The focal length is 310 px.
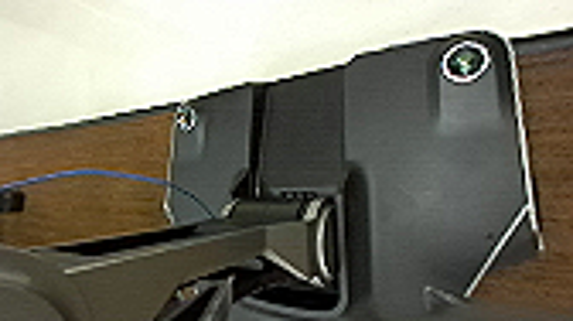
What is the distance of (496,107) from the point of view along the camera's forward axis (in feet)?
1.311

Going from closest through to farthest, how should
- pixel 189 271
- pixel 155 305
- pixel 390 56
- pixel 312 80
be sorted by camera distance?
pixel 155 305 < pixel 189 271 < pixel 390 56 < pixel 312 80

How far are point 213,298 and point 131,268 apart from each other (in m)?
0.089

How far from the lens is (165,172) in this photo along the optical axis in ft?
2.962

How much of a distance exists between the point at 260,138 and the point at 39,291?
0.483m

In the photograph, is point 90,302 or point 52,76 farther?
point 52,76

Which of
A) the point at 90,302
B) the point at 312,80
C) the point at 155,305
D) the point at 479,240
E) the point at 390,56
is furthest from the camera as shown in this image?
the point at 312,80

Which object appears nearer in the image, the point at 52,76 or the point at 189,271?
the point at 189,271

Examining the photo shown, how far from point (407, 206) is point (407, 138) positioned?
9.8 cm

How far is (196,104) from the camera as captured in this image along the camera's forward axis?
0.684m

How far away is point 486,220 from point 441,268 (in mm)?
83

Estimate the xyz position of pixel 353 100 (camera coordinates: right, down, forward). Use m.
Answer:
(0.108, -0.096, 0.496)

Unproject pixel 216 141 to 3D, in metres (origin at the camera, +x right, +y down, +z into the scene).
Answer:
(-0.145, -0.039, 0.644)

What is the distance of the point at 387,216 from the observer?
440mm

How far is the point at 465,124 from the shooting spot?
415mm

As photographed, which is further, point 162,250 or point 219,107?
point 219,107

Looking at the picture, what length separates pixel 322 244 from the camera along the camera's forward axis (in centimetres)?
40.7

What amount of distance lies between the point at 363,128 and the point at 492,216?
20.7cm

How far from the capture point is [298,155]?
571 millimetres

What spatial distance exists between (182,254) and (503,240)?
0.368m

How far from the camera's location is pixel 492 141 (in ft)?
1.301

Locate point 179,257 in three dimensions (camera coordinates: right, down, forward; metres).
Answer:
(-0.081, 0.074, 0.233)

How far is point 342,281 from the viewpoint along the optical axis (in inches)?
17.46
